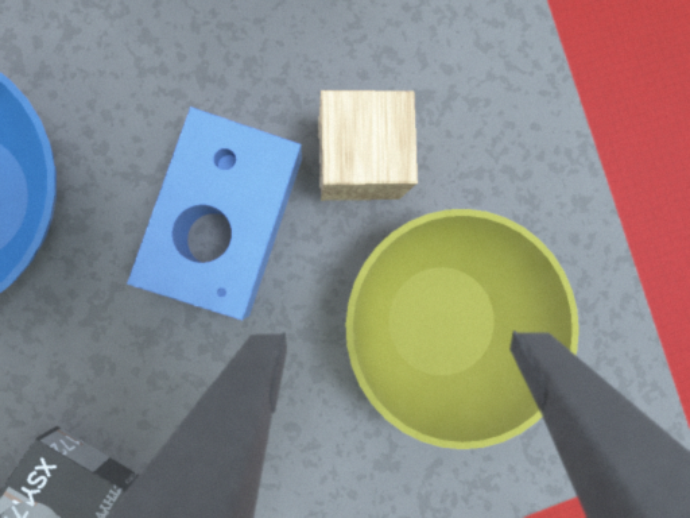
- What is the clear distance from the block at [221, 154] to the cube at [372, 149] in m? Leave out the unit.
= 0.01
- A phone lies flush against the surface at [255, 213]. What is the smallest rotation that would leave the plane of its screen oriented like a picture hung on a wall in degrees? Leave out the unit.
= 90
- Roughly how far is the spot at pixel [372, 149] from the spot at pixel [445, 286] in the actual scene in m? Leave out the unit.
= 0.08
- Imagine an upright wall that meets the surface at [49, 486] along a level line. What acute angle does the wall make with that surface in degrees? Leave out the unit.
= 90
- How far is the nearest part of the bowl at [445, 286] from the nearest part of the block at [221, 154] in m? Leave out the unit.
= 0.04
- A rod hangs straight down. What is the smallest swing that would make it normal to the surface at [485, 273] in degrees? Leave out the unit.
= 40
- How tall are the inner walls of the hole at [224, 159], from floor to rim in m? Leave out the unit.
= 0.01
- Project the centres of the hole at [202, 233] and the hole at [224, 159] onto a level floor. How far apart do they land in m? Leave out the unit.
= 0.03
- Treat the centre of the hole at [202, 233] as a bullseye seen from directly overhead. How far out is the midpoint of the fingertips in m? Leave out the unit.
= 0.07
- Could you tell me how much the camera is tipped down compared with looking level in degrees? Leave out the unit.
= 84
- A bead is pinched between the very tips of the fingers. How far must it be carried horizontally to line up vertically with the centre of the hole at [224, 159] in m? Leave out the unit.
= 0.09
